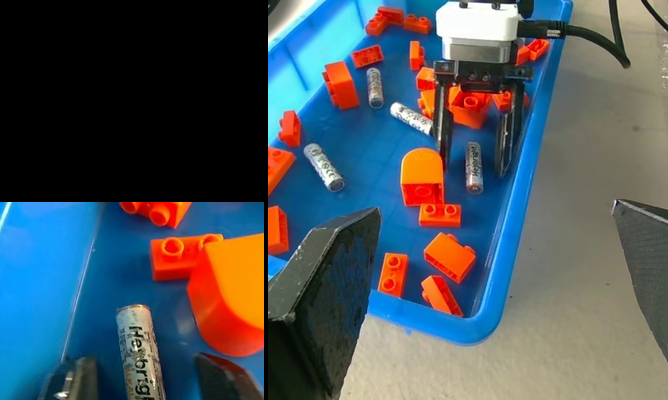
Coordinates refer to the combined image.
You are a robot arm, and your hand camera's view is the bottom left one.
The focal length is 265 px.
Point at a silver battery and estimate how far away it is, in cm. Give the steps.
Position in the image: (143, 370)
Edge pixels: (124, 374), (160, 368)
Size in the image = √((160 − 124)² + (374 − 368)²) = 36 px
Actual size ≈ 1.3 cm
Distance from the camera = focal length × actual size ÷ size in the image = 265 × 1.3 ÷ 36 = 9.6 cm
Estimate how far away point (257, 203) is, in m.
0.122
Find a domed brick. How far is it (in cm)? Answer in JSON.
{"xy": [256, 289], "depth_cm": 7.8}
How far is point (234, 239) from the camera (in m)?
0.085
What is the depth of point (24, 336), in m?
0.072
